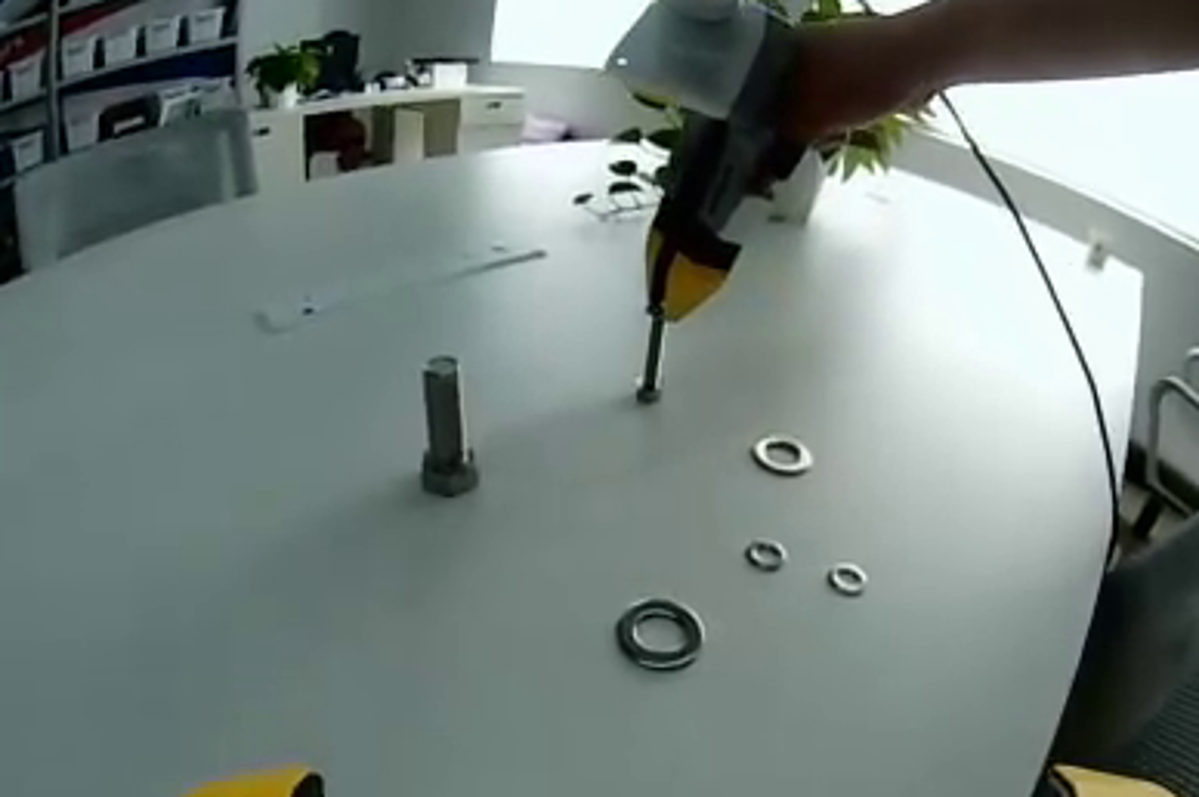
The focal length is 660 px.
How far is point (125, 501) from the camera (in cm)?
27.7
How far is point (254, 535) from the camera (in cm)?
27.7
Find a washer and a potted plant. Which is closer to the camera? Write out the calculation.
Washer: at (659, 610), depth: about 27.6 cm
Potted plant: at (288, 69), depth: about 225.7 cm
Compare the depths: 27.6 < 225.7
Closer: washer
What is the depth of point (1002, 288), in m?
0.817
